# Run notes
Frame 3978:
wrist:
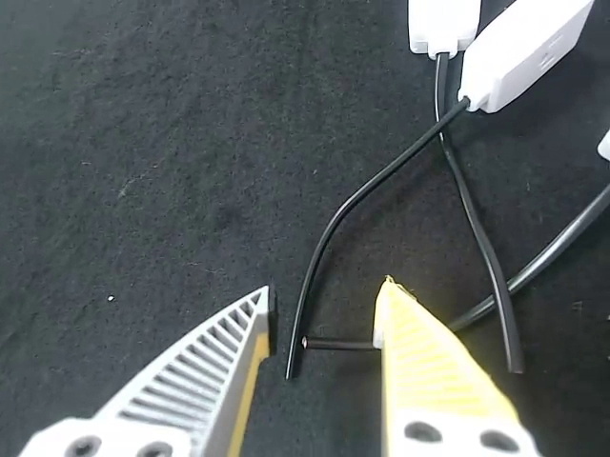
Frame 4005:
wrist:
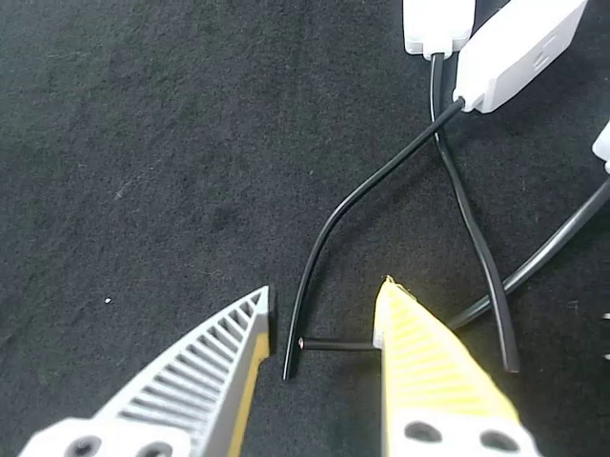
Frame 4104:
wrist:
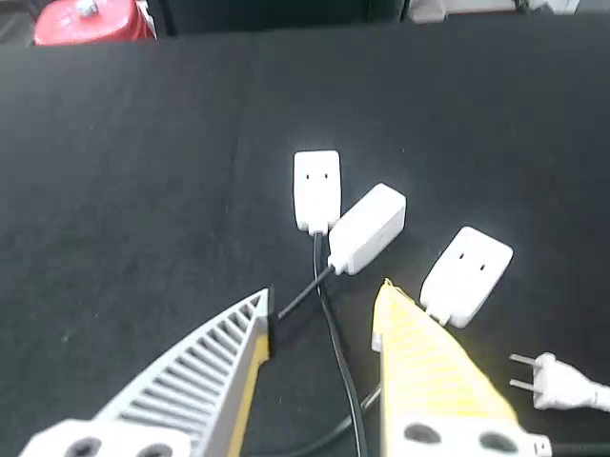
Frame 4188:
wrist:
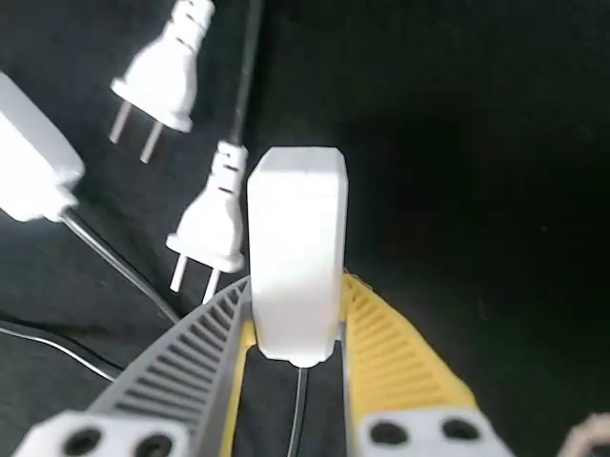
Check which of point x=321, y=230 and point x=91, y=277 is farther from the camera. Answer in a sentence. Depth comparison of point x=321, y=230 and point x=91, y=277: the farther is point x=91, y=277.
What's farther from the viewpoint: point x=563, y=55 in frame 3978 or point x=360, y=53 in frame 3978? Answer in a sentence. Seen from the camera, of point x=563, y=55 in frame 3978 and point x=360, y=53 in frame 3978 the further one is point x=360, y=53 in frame 3978.
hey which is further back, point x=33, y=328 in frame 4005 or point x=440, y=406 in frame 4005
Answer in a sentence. Of point x=33, y=328 in frame 4005 and point x=440, y=406 in frame 4005, the one with the larger depth is point x=33, y=328 in frame 4005.
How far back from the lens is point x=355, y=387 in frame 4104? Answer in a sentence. The camera is separated from point x=355, y=387 in frame 4104 by 22.2 cm.
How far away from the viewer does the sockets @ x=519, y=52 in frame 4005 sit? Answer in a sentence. The camera is separated from the sockets @ x=519, y=52 in frame 4005 by 15.8 cm.
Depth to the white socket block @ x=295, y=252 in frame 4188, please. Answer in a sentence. The white socket block @ x=295, y=252 in frame 4188 sits 10.1 cm from the camera.
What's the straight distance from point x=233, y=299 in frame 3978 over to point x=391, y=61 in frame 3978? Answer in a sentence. A straight line from point x=233, y=299 in frame 3978 to point x=391, y=61 in frame 3978 would be 12.8 cm long.
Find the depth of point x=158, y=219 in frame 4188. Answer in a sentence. Relative to the camera, point x=158, y=219 in frame 4188 sits at a depth of 16.1 cm.
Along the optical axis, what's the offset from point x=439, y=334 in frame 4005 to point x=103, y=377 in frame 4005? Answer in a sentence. The depth of point x=103, y=377 in frame 4005 exceeds that of point x=439, y=334 in frame 4005 by 7.4 cm.
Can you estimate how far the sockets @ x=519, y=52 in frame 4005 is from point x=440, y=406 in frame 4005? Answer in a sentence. A string stretched from point x=440, y=406 in frame 4005 to the sockets @ x=519, y=52 in frame 4005 would measure 13.4 cm.
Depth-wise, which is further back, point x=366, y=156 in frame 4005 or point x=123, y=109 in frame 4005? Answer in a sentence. Given point x=366, y=156 in frame 4005 and point x=123, y=109 in frame 4005, the farther one from the lens is point x=123, y=109 in frame 4005.
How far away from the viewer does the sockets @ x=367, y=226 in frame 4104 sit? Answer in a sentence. The sockets @ x=367, y=226 in frame 4104 is at a depth of 24.8 cm.
